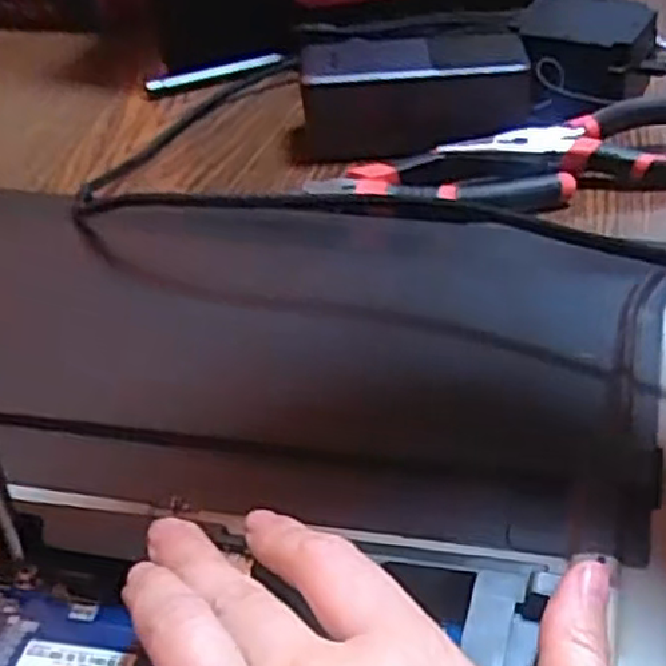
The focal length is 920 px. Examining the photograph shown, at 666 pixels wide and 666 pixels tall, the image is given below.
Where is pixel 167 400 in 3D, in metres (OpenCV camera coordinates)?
(-0.057, 0.025, 0.336)

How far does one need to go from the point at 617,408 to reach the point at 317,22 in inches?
16.33

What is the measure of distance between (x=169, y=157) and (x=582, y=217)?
23.4cm

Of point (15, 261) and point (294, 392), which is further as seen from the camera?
point (15, 261)

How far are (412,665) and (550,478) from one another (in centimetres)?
12.2

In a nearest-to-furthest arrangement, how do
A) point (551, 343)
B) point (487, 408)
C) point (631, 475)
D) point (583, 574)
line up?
point (583, 574) → point (631, 475) → point (487, 408) → point (551, 343)

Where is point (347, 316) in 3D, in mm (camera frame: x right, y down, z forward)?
(7, -6, 368)

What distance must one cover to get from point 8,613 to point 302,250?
0.20 meters

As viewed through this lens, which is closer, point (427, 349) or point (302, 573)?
point (302, 573)

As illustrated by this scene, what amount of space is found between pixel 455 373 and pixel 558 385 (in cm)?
3.8

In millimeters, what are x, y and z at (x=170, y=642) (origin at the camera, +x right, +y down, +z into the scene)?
(-32, 63, 187)

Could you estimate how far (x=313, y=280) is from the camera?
1.273 feet

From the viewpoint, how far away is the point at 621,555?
0.26 metres

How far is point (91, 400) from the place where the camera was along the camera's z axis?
0.34 m

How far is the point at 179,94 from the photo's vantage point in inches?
24.50

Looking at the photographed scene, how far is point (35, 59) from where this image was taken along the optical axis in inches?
27.59

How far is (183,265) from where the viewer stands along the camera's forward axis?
0.41 metres

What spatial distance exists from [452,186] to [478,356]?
0.540 ft

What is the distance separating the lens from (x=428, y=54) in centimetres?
52.2

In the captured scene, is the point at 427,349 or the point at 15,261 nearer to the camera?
the point at 427,349

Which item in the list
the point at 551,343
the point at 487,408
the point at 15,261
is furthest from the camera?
the point at 15,261

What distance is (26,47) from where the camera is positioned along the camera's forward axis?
714 millimetres

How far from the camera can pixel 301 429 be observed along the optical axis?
0.32m
